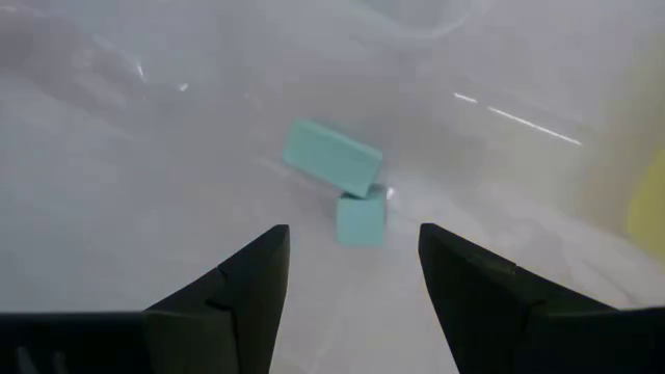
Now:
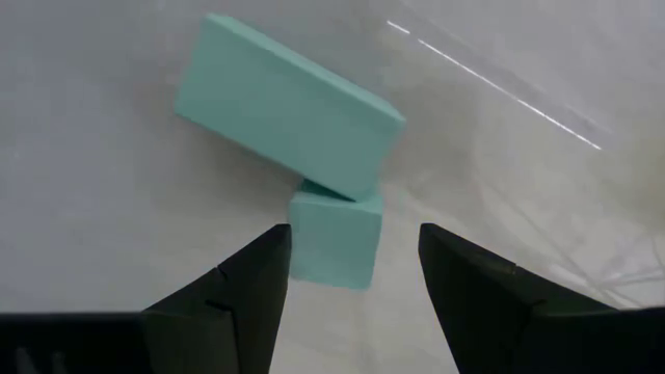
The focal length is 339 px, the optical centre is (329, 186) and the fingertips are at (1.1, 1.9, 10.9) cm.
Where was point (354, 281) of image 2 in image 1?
[370, 243]
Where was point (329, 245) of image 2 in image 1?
[354, 223]
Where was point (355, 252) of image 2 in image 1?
[368, 227]
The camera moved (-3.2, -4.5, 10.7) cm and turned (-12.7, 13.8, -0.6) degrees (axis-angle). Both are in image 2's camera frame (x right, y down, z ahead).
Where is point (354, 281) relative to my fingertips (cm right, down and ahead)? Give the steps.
Match in image 1: (370, 243)
Lens distortion: small
Corrected for the turn = (370, 243) rotated by (12.7, -13.8, 0.6) degrees = (287, 167)
Parallax in y = 167 − 281 = -114 px
Pixels from centre = 167 − 186 = -19 px
Depth = (focal length × move down − pixels from centre × move ahead) ÷ parallax = (339 × (-4.5) − (-19) × 10.7) ÷ (-114) = (-1525.5 − (-203.3)) ÷ (-114) = -1322.2 ÷ (-114) = 11.6 cm
Right of the camera = (x − centre x) × depth ÷ focal length = (354 − 329) × 11.6 ÷ 339 = 0.9 cm
Down from the camera = (y − centre y) × depth ÷ focal length = (281 − 186) × 11.6 ÷ 339 = 3.3 cm
From the fingertips = (right, down, depth) − fingertips = (0.9, 3.3, 11.6) − (1.1, 1.9, 10.9) = (-0.2, 1.4, 0.7) cm
Between the fingers? maybe
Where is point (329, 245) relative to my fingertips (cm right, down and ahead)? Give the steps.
Match in image 1: (354, 223)
Lens distortion: small
Corrected for the turn = (354, 223) rotated by (12.7, -13.8, 0.6) degrees = (271, 147)
Parallax in y = 147 − 245 = -98 px
Pixels from centre = 147 − 186 = -39 px
Depth = (focal length × move down − pixels from centre × move ahead) ÷ parallax = (339 × (-4.5) − (-39) × 10.7) ÷ (-98) = (-1525.5 − (-417.3)) ÷ (-98) = -1108.2 ÷ (-98) = 11.3 cm
Right of the camera = (x − centre x) × depth ÷ focal length = (329 − 329) × 11.3 ÷ 339 = 0.0 cm
Down from the camera = (y − centre y) × depth ÷ focal length = (245 − 186) × 11.3 ÷ 339 = 2.0 cm
From the fingertips = (right, down, depth) − fingertips = (0.0, 2.0, 11.3) − (1.1, 1.9, 10.9) = (-1.1, 0.1, 0.4) cm
Between the fingers? yes
